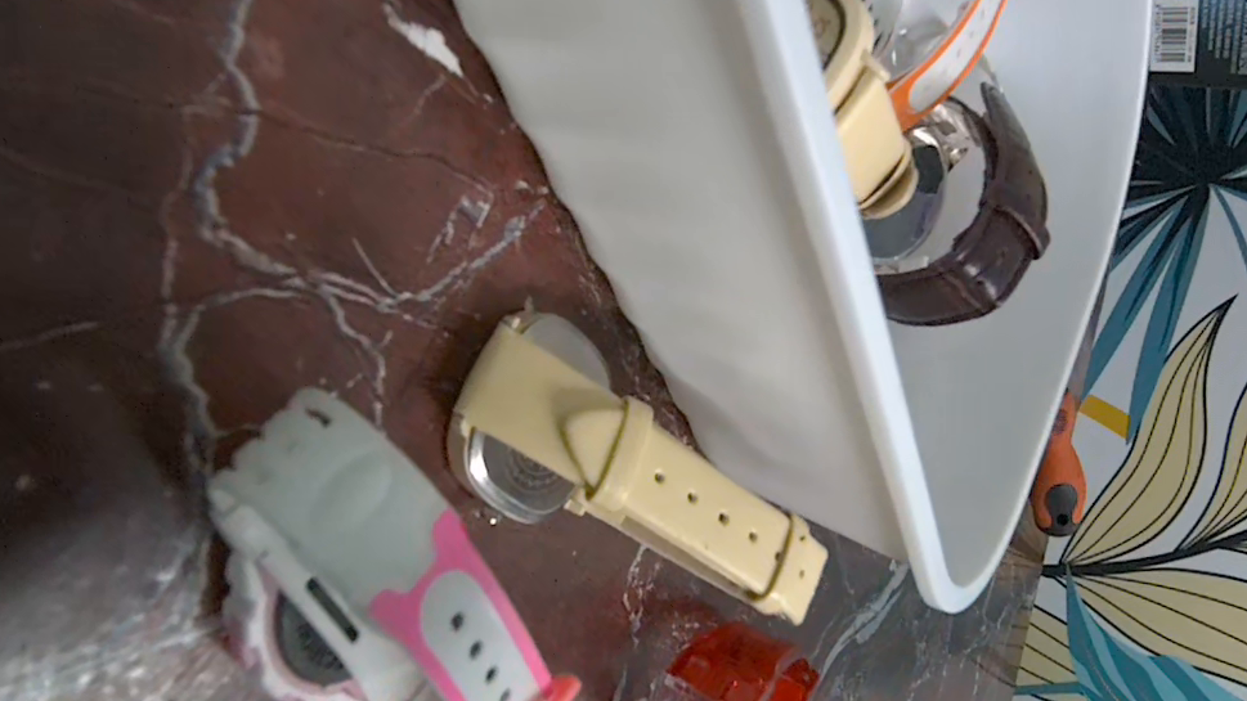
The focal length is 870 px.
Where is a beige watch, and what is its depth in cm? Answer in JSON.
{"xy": [593, 455], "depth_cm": 14.1}
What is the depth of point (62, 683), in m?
0.11
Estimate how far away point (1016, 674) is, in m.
0.64
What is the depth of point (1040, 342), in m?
0.24
